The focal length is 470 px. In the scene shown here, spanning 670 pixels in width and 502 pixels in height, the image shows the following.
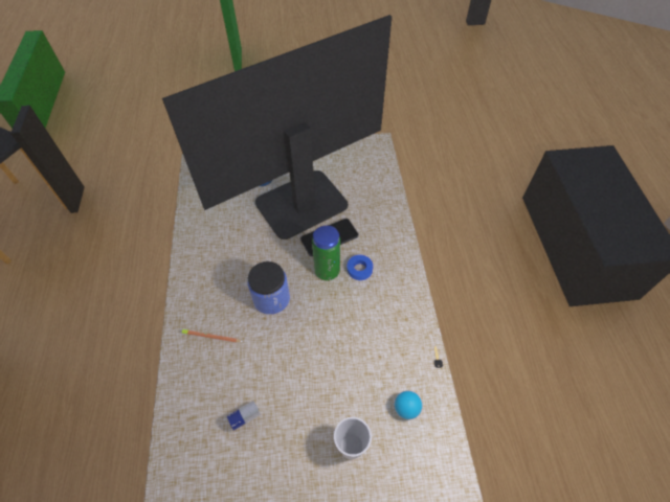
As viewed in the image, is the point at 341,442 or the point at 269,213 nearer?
the point at 341,442

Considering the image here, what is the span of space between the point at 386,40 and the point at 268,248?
22.37 inches

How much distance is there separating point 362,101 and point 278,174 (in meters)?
0.266

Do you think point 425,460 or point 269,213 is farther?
point 269,213

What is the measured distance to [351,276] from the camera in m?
1.154

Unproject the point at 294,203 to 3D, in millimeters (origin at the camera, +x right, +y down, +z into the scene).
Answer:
(-107, -127, 1244)

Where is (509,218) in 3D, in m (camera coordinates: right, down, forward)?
(0.883, -0.167, 2.368)

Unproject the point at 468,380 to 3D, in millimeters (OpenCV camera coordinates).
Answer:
(543, 526, 1903)

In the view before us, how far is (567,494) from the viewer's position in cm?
166.9

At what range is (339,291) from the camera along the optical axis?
1.137 meters

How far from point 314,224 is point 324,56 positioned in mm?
432

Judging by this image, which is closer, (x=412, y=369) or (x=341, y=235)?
(x=412, y=369)

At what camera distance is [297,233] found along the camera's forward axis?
1228 mm

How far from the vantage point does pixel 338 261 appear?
1.108 meters

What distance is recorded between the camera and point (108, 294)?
213.8 cm

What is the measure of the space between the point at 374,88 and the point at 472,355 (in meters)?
1.280

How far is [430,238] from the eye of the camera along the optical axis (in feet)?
7.543

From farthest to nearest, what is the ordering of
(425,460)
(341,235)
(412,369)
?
(341,235)
(412,369)
(425,460)

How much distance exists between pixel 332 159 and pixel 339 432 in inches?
31.08

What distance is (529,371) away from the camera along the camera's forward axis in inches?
75.61

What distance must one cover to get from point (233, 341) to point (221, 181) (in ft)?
1.192

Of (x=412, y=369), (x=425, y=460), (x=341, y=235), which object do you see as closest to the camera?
(x=425, y=460)

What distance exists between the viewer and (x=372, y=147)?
4.635ft
